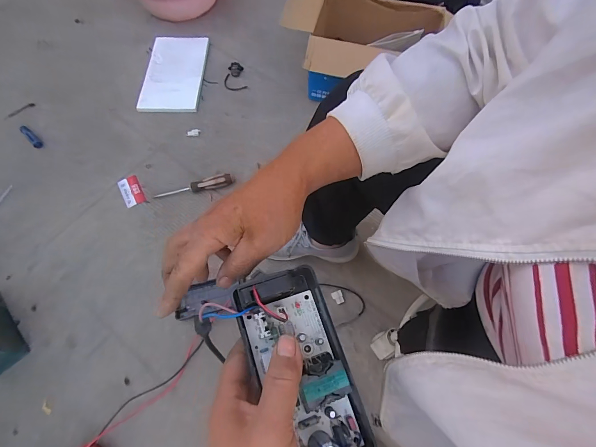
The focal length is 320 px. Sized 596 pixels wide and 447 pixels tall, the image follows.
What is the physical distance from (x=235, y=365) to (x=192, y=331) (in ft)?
1.641

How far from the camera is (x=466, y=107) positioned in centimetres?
27.7

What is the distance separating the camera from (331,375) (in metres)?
0.224

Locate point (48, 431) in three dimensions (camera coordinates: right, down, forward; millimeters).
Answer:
(-488, 407, 625)

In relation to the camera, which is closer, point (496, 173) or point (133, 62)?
point (496, 173)

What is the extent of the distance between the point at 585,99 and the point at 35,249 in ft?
3.344

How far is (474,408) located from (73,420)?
0.756 metres

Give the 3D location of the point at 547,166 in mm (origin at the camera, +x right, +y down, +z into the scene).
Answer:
(152, -34, 194)

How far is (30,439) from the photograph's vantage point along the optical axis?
2.036 feet

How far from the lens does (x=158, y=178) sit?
85.8 cm

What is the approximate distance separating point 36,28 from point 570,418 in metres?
1.588

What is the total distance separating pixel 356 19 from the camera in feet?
2.932

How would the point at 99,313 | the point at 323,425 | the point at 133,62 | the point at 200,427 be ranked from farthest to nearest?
the point at 133,62
the point at 99,313
the point at 200,427
the point at 323,425

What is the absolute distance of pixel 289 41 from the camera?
3.673ft

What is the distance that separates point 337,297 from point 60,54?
3.946ft

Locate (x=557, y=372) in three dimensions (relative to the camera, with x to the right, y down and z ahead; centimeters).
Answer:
(14.8, 8.5, 18.3)

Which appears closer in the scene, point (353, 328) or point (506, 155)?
point (506, 155)

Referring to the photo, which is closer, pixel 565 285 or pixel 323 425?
pixel 565 285

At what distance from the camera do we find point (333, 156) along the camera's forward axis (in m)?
0.264

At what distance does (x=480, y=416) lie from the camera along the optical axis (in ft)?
0.577

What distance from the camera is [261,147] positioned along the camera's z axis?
0.912m

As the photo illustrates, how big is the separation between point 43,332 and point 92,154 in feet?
1.599

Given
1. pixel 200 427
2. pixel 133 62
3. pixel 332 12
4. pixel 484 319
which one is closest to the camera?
pixel 484 319
